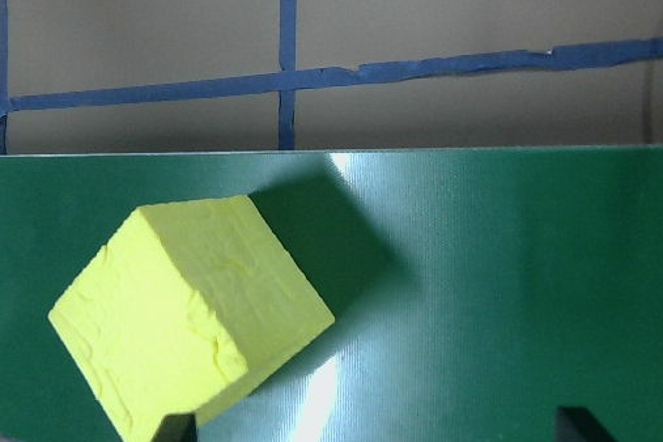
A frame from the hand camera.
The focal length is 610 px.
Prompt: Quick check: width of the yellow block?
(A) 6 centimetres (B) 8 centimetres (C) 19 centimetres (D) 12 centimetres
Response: B

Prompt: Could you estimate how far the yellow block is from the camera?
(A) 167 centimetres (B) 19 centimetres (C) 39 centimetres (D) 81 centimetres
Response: B

